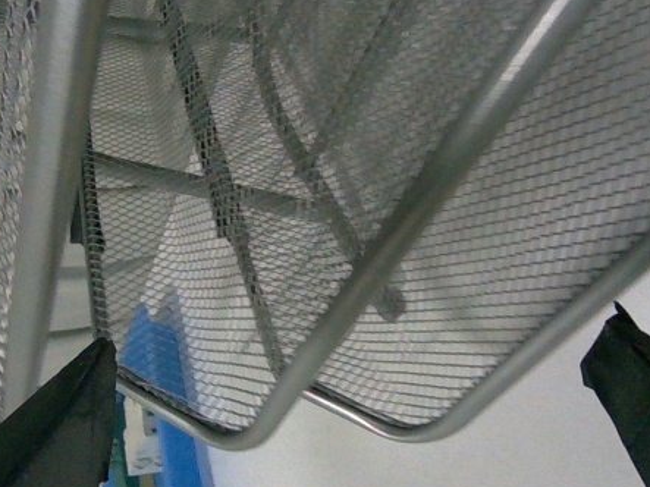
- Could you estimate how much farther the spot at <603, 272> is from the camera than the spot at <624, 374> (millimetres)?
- 24 millimeters.
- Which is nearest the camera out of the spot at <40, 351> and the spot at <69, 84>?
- The spot at <69, 84>.
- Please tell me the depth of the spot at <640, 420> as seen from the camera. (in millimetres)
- 94 millimeters.
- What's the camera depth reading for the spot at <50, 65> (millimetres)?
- 83 millimeters.
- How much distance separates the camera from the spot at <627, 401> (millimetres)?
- 97 millimeters.
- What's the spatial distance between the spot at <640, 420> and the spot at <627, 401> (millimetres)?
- 4 millimeters.
